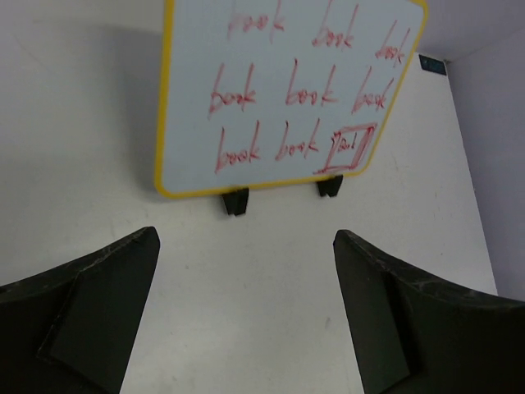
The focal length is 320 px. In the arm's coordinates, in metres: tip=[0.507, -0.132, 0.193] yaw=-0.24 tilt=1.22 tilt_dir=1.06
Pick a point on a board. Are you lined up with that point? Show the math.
Board: at (267, 123)
Where the gripper would land if lowered vertically: (139, 257)
Gap right in the image: about 0.087 m
Gap up in the image: about 0.126 m
Image right, in the arm's axes = (cos(yaw), sin(yaw)) = (cos(-0.24), sin(-0.24)) = (0.971, -0.238)
Image up, in the arm's axes = (-sin(yaw), cos(yaw)) = (0.238, 0.971)
Move = gap right * image right + gap up * image up = 0.087 * (0.971, -0.238) + 0.126 * (0.238, 0.971) = (0.114, 0.102) m
Target = tip + move = (0.507, -0.132) + (0.114, 0.102) = (0.621, -0.030) m
Distance to move = sqrt(0.114^2 + 0.102^2) = 0.153 m
Lined up (within 0.02 m)? 0.153 >= 0.02, so no
